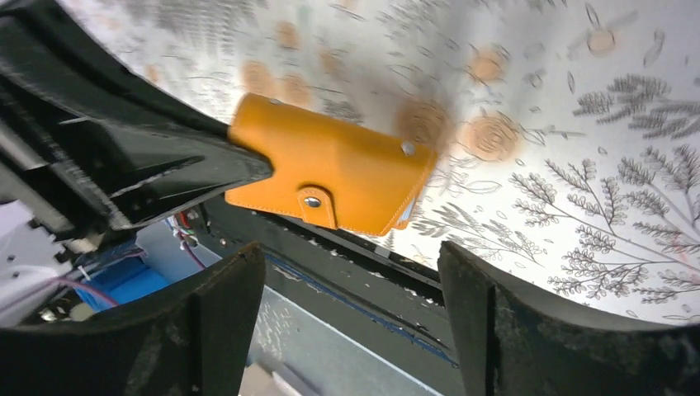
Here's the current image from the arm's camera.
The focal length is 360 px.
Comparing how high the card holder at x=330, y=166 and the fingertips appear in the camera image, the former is higher.
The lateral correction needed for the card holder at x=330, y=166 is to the left.
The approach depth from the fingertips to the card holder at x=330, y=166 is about 2 in.
